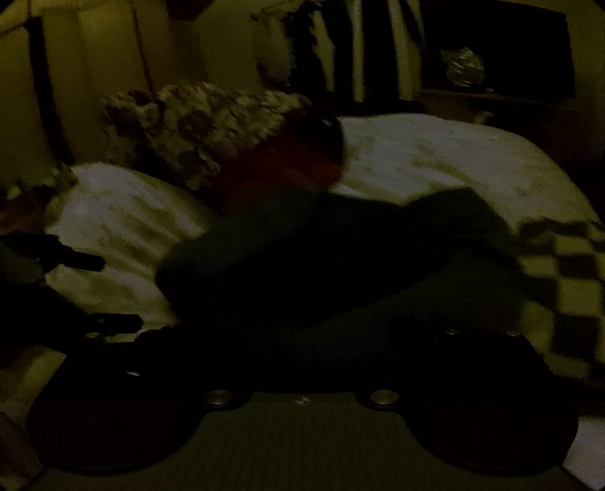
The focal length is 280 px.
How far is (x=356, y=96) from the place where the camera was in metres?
1.806

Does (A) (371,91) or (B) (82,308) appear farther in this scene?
(A) (371,91)

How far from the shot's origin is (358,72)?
1.701 m

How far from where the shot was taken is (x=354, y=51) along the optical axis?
162.8 cm

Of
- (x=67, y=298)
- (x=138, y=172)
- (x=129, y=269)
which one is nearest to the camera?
(x=67, y=298)

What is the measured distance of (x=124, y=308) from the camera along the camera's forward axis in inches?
11.97

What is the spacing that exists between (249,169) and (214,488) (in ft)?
2.030

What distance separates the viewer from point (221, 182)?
1.920 ft

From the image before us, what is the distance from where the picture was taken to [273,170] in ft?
2.000

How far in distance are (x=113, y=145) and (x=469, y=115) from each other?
6.134 feet

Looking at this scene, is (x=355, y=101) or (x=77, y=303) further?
(x=355, y=101)

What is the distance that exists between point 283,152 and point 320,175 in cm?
10.5

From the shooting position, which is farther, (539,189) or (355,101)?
(355,101)

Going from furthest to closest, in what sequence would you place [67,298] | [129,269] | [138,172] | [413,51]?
[413,51] → [138,172] → [129,269] → [67,298]

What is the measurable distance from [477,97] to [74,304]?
2.026 metres

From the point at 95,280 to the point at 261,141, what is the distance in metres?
0.461

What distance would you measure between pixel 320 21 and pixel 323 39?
15.7cm

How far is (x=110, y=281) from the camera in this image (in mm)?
314

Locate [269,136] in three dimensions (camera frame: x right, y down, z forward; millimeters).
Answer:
(-89, -274, 612)

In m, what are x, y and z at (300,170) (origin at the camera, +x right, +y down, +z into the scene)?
(-0.016, -0.194, 0.637)

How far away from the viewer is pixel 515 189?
422 millimetres

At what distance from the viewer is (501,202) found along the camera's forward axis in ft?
1.329

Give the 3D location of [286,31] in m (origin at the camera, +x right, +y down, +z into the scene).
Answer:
(-0.173, -1.806, 1.745)
